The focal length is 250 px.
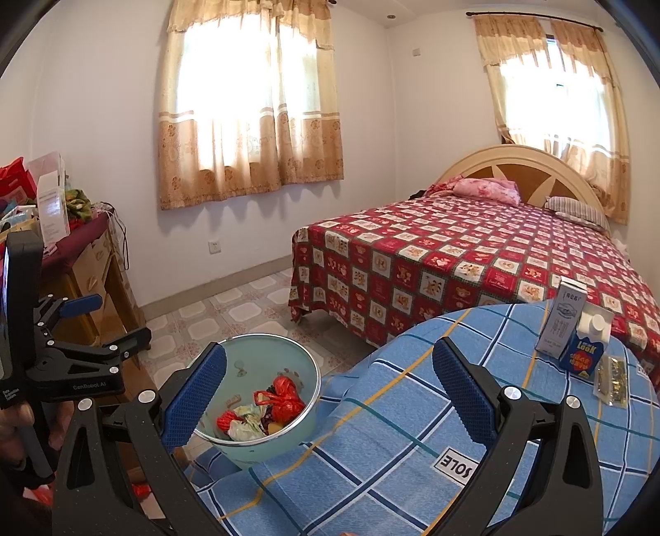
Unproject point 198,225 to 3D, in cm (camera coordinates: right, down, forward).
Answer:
(-87.0, -30.8, 155.5)

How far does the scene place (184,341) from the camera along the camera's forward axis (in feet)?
4.19

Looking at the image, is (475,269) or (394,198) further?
(394,198)

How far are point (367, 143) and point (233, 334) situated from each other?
2183mm

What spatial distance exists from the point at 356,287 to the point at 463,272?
44.4cm

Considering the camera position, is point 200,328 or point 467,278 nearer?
point 467,278

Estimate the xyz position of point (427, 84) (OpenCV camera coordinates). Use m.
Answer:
(1.122, -2.067, 2.106)

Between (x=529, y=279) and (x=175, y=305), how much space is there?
1950 millimetres

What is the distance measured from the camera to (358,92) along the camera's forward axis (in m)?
2.09

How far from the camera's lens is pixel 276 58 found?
4.528 ft

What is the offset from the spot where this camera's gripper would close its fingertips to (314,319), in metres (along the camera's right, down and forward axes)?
(-0.074, 0.249, 1.337)

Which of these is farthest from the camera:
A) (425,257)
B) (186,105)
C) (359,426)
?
(186,105)

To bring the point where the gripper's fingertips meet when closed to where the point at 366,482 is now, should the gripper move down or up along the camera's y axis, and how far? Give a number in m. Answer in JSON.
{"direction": "down", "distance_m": 0.163}

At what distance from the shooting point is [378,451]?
0.21 meters

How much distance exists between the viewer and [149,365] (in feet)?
3.51

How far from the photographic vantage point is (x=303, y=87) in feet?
5.48

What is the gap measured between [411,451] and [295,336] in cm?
116.8

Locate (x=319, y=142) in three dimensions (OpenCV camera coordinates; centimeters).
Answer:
(-5.6, -107.0, 193.0)

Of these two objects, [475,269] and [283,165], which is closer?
[475,269]

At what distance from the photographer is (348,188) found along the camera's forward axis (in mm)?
2380

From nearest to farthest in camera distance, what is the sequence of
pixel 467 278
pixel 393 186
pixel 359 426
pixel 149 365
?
pixel 359 426
pixel 467 278
pixel 149 365
pixel 393 186

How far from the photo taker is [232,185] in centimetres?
157.8

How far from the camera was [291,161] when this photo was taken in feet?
5.64

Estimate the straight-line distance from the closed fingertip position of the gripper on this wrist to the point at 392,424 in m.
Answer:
0.19

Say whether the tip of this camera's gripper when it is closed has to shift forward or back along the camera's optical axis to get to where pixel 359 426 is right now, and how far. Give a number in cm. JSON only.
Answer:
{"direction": "forward", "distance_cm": 10.9}

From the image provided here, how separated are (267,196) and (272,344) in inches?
63.93

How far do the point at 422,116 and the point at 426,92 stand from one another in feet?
0.97
